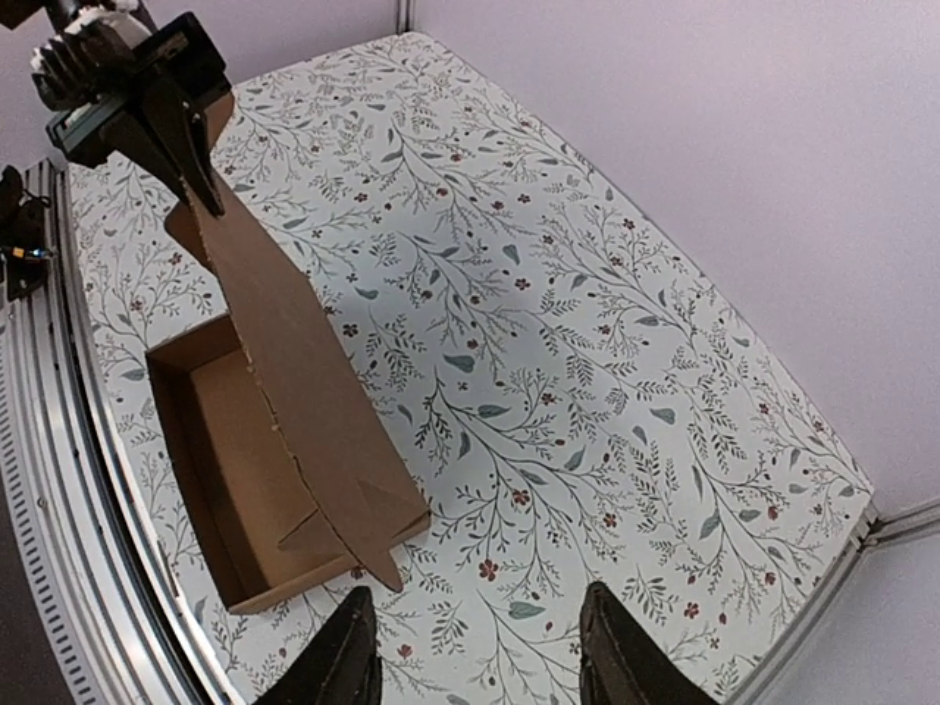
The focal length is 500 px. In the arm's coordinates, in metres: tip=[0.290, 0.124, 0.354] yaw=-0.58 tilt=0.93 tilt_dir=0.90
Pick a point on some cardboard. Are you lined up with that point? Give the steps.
Cardboard: at (309, 528)
Going straight down, the gripper lands at: (432, 601)
Gap right in the picture ≈ -0.110 m
Gap up in the picture ≈ 0.061 m
Picture right, in the arm's axes = (cos(yaw), sin(yaw)) = (cos(-0.58), sin(-0.58)) = (0.836, -0.548)
Picture up, in the arm's axes = (-sin(yaw), cos(yaw)) = (0.548, 0.836)
Move = gap right · picture right + gap up · picture up = -0.110 · (0.836, -0.548) + 0.061 · (0.548, 0.836) = (-0.059, 0.111) m
New position = tip + move = (0.290, 0.124) + (-0.059, 0.111) = (0.231, 0.235) m
Distance to move = √((-0.059)² + 0.111²) = 0.126 m
Lined up (within 0.02 m)? 0.126 ≥ 0.02, so no
